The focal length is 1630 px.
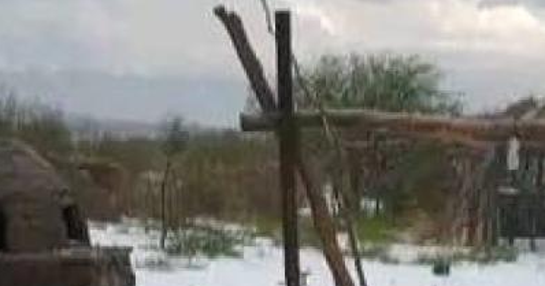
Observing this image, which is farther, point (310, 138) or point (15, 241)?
point (310, 138)

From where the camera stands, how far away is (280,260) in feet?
69.4

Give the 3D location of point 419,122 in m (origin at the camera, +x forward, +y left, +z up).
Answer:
(14.07, -1.27, 0.18)

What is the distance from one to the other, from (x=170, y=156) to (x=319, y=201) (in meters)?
15.2

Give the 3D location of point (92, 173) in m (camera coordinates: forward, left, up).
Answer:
(23.66, 2.59, -0.44)

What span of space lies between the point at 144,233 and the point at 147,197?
3.25m

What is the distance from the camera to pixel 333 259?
13487mm

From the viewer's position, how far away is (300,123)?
1377cm

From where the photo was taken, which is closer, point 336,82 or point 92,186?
point 92,186

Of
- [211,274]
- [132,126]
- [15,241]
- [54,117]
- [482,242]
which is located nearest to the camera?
[15,241]

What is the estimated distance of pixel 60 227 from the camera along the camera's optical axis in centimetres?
1388

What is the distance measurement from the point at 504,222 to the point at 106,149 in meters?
10.1

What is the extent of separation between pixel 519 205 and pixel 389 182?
542 centimetres

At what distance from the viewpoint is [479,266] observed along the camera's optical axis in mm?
20800

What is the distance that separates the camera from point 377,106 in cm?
3667

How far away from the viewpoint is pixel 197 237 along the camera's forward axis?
73.1 feet

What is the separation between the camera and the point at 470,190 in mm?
25392

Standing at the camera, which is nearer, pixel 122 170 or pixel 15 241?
pixel 15 241

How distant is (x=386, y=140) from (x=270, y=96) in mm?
13614

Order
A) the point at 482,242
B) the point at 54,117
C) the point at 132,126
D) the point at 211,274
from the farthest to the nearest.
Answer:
the point at 132,126 → the point at 54,117 → the point at 482,242 → the point at 211,274

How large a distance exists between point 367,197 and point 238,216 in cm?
387

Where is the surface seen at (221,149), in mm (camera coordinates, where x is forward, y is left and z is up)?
(33755, 1058, -142)

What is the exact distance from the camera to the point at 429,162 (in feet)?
101
